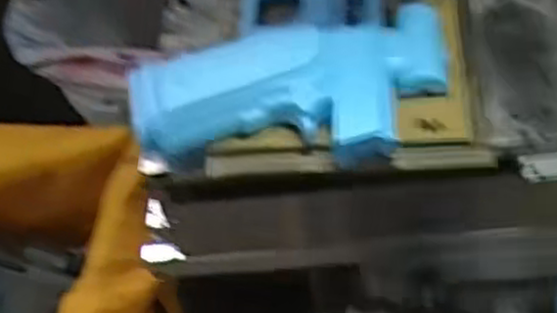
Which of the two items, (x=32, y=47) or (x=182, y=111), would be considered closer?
(x=182, y=111)

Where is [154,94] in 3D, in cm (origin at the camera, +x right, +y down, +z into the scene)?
(-5.0, -2.5, 29.5)

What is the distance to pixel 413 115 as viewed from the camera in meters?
0.296

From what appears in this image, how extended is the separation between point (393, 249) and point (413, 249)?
10 mm

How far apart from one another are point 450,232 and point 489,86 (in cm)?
8.2

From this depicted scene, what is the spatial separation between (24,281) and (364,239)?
0.479 m

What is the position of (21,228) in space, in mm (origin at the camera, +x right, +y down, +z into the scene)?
(-265, 74, 767)

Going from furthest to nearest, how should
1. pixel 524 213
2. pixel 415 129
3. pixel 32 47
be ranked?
pixel 32 47 > pixel 524 213 > pixel 415 129

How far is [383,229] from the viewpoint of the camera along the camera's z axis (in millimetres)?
365

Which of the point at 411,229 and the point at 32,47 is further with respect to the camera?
the point at 32,47

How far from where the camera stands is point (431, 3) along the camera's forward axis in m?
0.330

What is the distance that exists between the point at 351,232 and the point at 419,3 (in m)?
0.118

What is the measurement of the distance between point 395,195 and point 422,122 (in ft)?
0.243

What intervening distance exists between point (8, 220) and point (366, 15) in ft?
1.799

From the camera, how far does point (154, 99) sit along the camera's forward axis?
0.294 m

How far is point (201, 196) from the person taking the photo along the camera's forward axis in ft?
1.093

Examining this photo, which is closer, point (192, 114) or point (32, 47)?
point (192, 114)

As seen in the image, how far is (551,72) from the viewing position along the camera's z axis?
31.5 cm

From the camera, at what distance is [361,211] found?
364 millimetres

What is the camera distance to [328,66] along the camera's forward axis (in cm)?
29.5

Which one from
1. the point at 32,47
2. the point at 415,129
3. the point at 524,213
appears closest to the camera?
the point at 415,129

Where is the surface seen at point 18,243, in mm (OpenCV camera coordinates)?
(-277, 92, 791)

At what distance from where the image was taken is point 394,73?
0.297 m
